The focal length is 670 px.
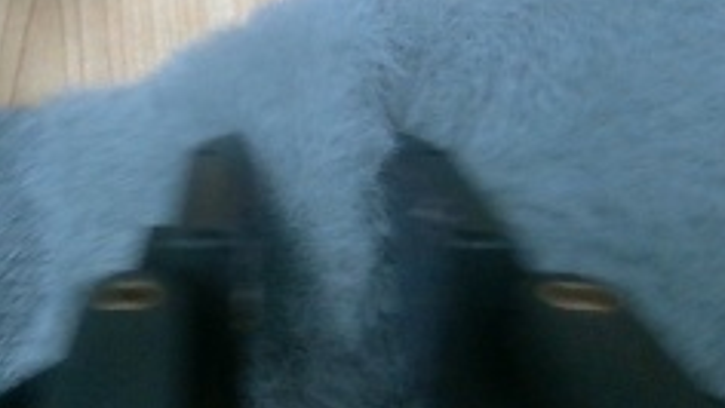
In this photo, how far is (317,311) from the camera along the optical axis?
94mm

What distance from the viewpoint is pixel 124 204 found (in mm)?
111

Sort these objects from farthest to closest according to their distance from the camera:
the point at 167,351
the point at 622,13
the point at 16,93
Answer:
the point at 16,93 → the point at 622,13 → the point at 167,351

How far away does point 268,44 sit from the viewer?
0.12 meters

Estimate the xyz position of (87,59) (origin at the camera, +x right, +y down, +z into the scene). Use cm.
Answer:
(-6.6, -3.5, 15.1)

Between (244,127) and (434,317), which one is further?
(244,127)

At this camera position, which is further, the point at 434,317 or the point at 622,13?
the point at 622,13

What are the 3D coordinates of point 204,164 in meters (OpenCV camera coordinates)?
(-0.023, -0.006, 0.095)

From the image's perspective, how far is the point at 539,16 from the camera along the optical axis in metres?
0.13

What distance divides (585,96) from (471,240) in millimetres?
52

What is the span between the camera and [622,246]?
10.6 centimetres

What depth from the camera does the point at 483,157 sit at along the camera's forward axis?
0.11 metres

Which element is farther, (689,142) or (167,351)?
(689,142)

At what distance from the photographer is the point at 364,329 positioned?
0.304ft

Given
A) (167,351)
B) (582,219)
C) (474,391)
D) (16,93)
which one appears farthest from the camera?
(16,93)

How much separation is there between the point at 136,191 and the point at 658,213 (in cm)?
8.2

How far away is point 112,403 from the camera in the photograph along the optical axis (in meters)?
0.05

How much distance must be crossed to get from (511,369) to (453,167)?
3.2 cm

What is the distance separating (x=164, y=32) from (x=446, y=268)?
10.7 centimetres

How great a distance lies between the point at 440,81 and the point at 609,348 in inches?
2.35

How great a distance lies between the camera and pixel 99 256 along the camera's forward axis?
0.11 metres

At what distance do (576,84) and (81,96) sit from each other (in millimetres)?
95

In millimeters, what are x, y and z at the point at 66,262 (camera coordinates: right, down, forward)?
(-51, 10, 110)
